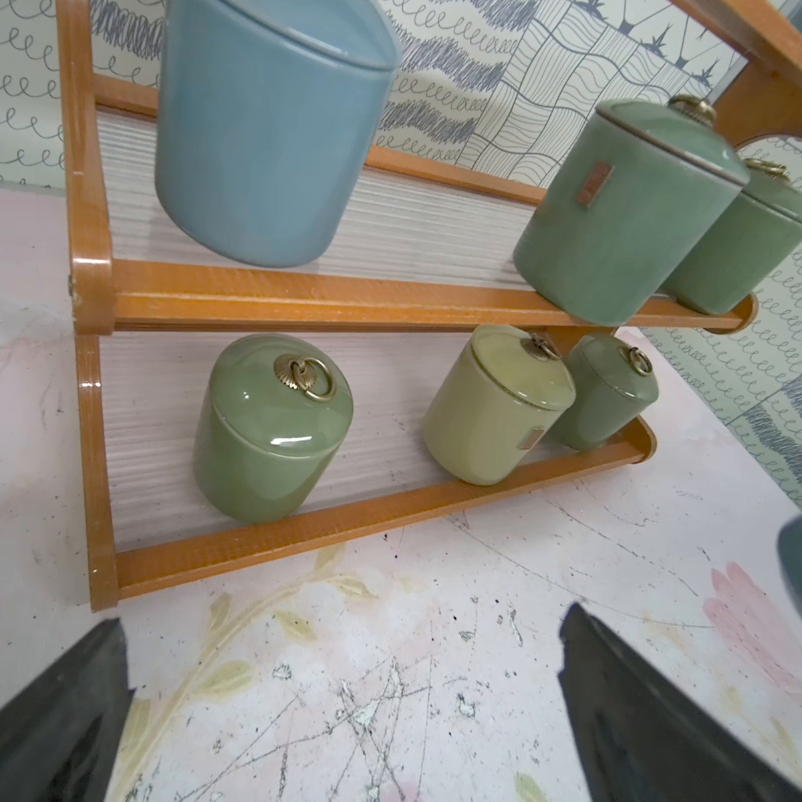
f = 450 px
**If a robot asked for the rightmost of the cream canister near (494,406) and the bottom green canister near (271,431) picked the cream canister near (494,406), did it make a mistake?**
no

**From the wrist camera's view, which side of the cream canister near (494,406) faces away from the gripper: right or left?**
right

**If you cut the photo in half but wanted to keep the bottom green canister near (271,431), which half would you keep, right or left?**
left

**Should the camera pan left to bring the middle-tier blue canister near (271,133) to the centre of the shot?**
yes

